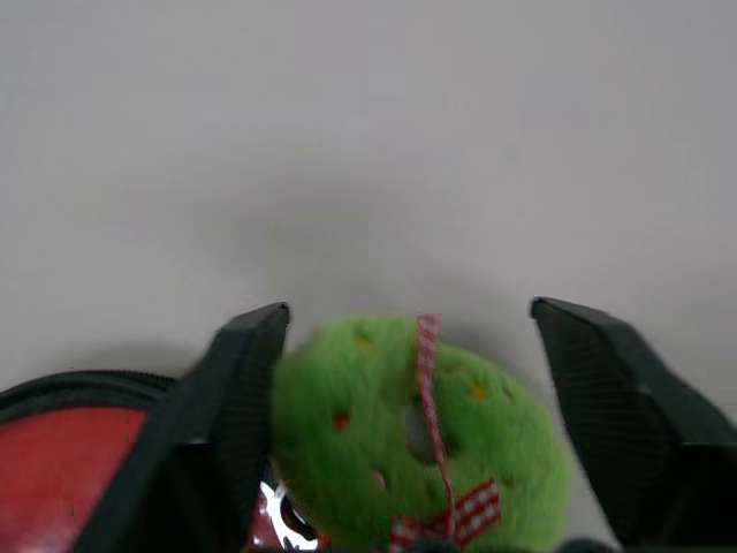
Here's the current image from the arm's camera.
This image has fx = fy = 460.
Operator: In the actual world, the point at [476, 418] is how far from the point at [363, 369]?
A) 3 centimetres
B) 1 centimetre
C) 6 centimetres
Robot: A)
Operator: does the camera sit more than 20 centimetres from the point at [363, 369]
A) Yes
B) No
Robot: B)
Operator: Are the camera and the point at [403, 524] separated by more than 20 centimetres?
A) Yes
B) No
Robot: B)
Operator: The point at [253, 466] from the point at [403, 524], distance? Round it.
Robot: 3 centimetres.
